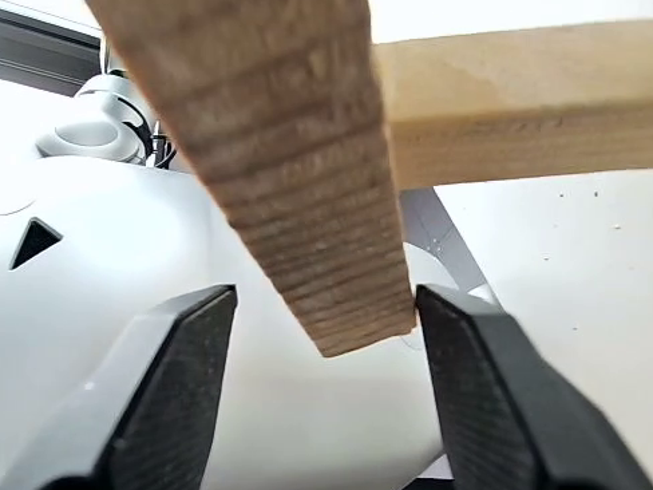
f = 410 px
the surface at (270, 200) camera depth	7 cm.
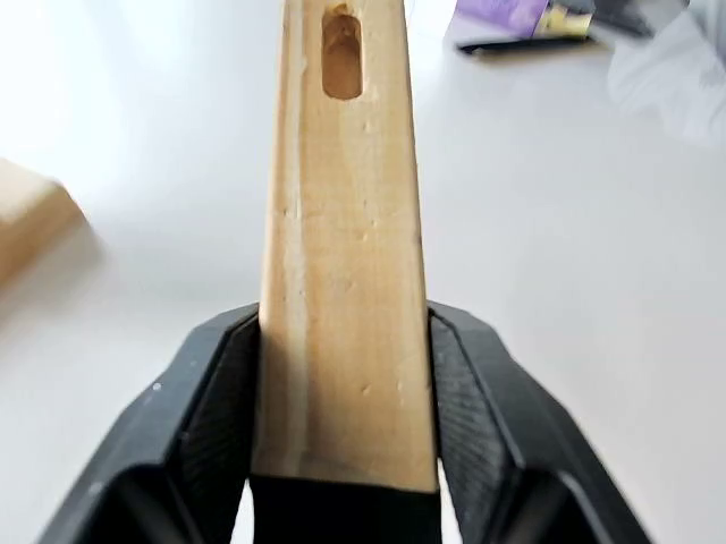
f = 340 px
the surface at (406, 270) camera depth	9 cm.
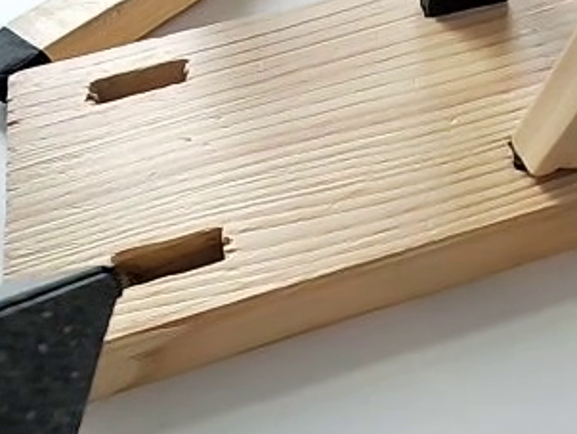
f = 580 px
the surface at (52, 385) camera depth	8 cm.
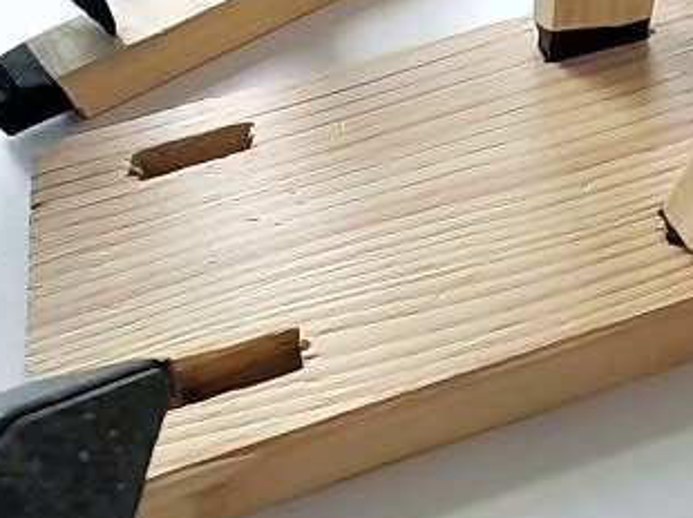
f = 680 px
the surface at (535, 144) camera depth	19 cm.
